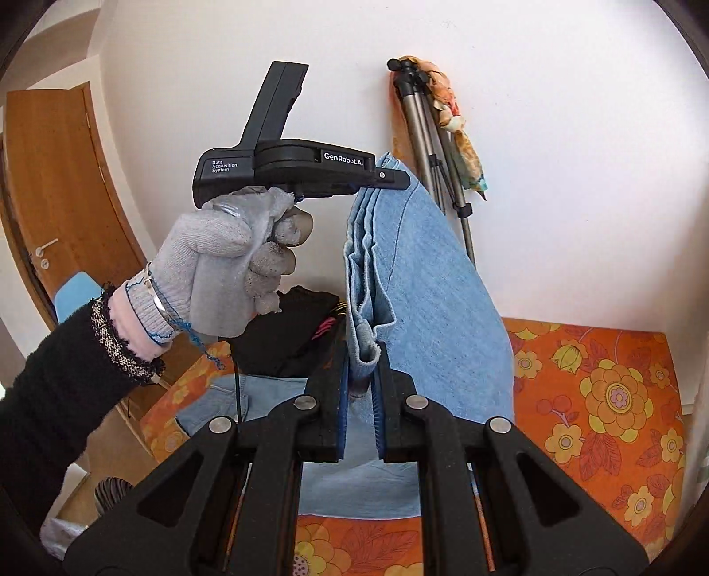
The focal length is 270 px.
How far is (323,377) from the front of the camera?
0.095 metres

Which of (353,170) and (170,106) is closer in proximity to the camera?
(353,170)

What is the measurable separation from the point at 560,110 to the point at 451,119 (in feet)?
0.598

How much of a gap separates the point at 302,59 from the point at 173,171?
0.789 meters

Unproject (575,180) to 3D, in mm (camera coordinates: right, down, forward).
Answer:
(354, -163, 314)

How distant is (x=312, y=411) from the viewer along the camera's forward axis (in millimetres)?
75

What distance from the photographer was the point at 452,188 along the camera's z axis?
428mm

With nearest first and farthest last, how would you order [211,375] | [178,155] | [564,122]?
1. [564,122]
2. [211,375]
3. [178,155]

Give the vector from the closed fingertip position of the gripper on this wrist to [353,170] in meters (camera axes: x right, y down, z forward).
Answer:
(-0.003, -0.107, 0.034)

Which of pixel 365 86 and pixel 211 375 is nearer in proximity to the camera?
pixel 365 86

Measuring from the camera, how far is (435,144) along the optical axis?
403 millimetres

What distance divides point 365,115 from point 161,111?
0.873m

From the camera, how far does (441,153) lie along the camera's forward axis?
0.405 meters

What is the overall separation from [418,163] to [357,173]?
276mm

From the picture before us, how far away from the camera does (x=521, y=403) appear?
1.205 ft

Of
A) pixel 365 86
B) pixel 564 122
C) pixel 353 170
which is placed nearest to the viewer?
pixel 353 170

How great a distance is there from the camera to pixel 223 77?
50.6 cm

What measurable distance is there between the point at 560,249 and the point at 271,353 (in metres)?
0.620

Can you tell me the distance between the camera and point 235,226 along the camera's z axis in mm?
147

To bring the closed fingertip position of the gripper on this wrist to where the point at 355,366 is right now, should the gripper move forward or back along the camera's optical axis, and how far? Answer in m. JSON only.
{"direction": "back", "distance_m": 0.025}

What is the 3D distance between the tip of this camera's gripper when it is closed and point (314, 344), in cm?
48.5

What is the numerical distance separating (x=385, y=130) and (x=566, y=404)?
23.07 inches

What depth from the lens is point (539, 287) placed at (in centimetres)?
46.6

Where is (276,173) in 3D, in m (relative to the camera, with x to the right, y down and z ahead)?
(-0.048, -0.064, 0.150)

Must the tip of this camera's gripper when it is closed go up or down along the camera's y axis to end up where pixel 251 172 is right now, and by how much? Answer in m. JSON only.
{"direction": "up", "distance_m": 0.103}

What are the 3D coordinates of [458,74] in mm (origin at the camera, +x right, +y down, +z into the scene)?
(161, -327, 317)

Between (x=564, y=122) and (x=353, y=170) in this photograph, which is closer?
(x=353, y=170)
